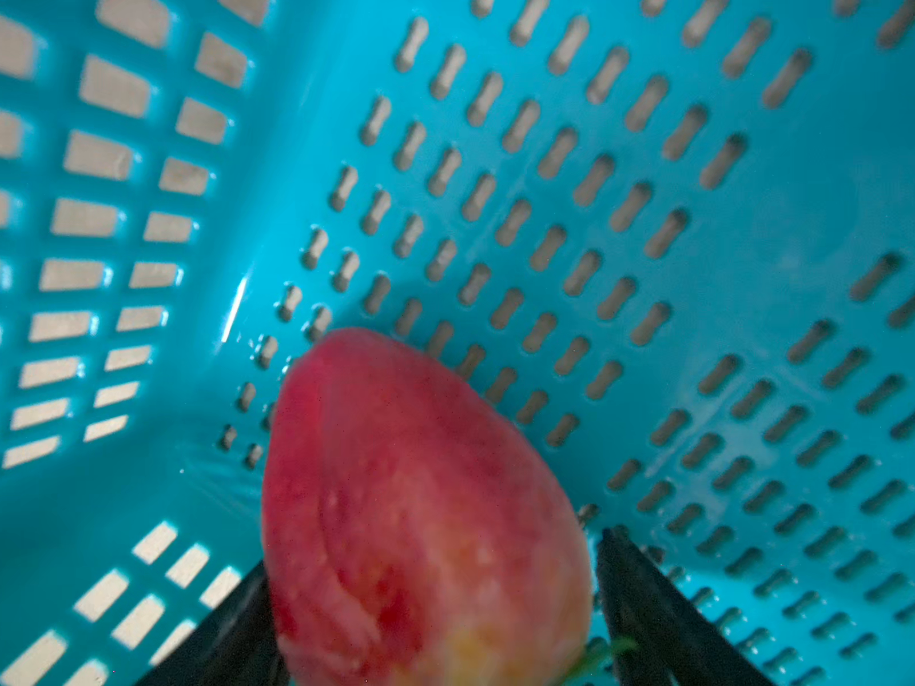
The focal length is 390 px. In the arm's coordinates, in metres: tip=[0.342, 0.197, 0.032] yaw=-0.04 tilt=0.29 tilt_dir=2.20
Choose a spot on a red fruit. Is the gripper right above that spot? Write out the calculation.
Red fruit: at (416, 475)
Going straight down, the gripper lands at: (458, 518)
Offset right in the image: about -0.001 m
Offset up in the image: about 0.034 m
Image right, in the arm's axes = (cos(yaw), sin(yaw)) = (cos(-0.04), sin(-0.04)) = (0.999, -0.040)
Image up, in the arm's axes = (-sin(yaw), cos(yaw)) = (0.040, 0.999)
Move = offset right * image right + offset up * image up = -0.001 * (0.999, -0.040) + 0.034 * (0.040, 0.999) = (0.000, 0.034) m
New position = tip + move = (0.342, 0.197) + (0.000, 0.034) = (0.342, 0.231) m
Length of the move = sqrt(0.000^2 + 0.034^2) = 0.034 m
Lined up (within 0.02 m)? 0.034 >= 0.02, so no
